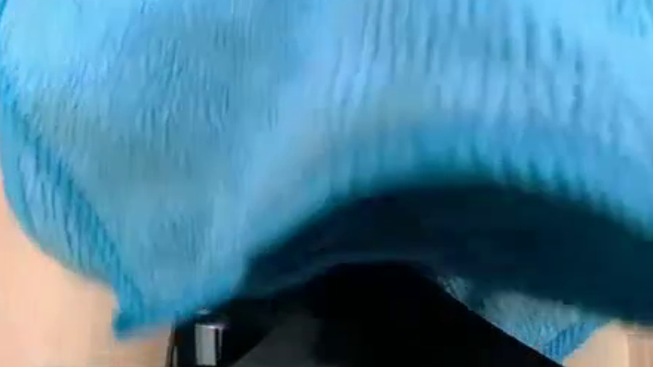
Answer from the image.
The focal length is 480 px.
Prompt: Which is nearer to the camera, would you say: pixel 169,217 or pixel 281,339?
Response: Pixel 281,339

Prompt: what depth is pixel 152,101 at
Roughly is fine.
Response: 0.11 m

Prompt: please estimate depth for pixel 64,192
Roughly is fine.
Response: 0.11 m

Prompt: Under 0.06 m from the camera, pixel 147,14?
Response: Nope

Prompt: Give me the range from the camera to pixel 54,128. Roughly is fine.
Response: 0.11 m

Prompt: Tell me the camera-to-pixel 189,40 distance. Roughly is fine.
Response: 0.11 m

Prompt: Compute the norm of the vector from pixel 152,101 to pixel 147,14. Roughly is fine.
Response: 0.02 m

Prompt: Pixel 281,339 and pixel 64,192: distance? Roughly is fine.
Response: 0.07 m

